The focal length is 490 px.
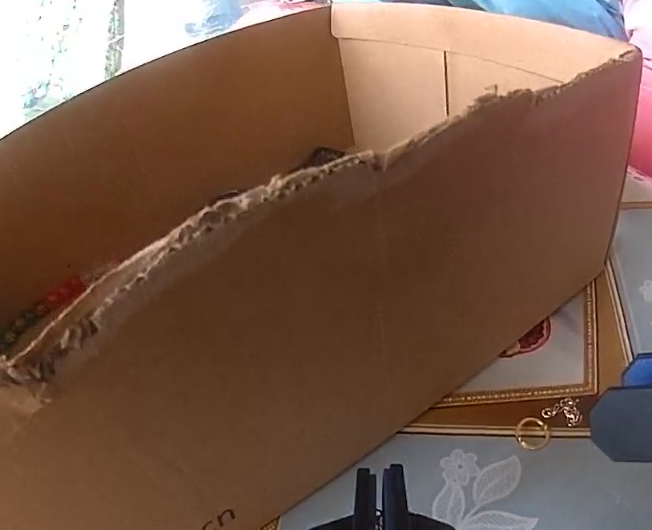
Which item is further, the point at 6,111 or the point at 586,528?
the point at 6,111

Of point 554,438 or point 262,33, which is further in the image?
point 262,33

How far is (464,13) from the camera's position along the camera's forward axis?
219 millimetres

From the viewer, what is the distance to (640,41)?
1.435ft

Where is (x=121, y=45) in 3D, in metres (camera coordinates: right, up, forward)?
(-0.859, 0.958, 1.815)

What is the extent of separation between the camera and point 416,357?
15.2cm

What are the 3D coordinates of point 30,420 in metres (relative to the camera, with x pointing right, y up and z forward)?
(-0.059, -0.027, 0.081)

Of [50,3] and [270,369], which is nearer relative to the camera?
[270,369]

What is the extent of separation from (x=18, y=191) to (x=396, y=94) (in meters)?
0.231

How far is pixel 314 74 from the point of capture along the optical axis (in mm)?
321

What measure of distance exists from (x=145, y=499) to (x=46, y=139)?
221 millimetres

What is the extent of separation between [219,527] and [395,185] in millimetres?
112

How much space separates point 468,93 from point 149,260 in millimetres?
211

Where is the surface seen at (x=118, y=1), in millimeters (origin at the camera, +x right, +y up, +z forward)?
(-860, 1132, 1716)

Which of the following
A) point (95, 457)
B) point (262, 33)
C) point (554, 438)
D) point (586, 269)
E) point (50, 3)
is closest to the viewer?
point (95, 457)

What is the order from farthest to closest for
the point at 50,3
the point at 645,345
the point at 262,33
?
the point at 50,3
the point at 262,33
the point at 645,345

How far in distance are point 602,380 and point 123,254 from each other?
0.277 meters

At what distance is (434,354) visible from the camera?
15.8 centimetres

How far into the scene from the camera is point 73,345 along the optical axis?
0.081 m

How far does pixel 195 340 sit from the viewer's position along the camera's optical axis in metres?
0.098

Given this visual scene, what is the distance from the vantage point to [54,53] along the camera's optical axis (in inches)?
65.65

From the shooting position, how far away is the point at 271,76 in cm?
30.5
